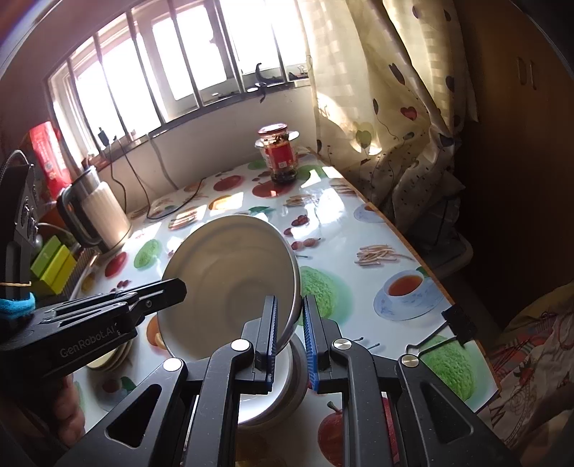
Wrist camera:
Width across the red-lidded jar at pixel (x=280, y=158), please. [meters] Roughly 0.063 m
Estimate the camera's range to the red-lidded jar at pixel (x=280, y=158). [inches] Roughly 18.2 in
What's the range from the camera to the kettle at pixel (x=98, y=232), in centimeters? Roughly 42.9 cm
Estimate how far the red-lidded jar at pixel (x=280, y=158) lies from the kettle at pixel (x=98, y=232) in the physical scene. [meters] Roughly 0.512 m
